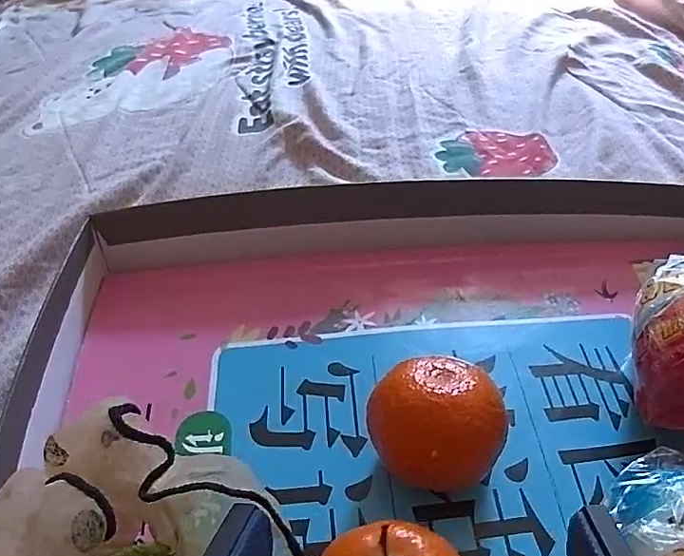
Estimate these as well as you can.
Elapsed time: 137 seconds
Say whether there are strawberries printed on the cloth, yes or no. Yes, there are strawberries printed on the cloth.
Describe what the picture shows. A shallow box with a pink and blue printed base sits on a strawberry-print cloth, holding orange fruits, a pale bag with a dark cord and some plastic-wrapped items.
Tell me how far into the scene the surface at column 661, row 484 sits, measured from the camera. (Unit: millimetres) ~119 mm
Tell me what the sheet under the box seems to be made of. It seems to be made of woven fabric.
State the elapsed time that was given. The elapsed time is 137 seconds.
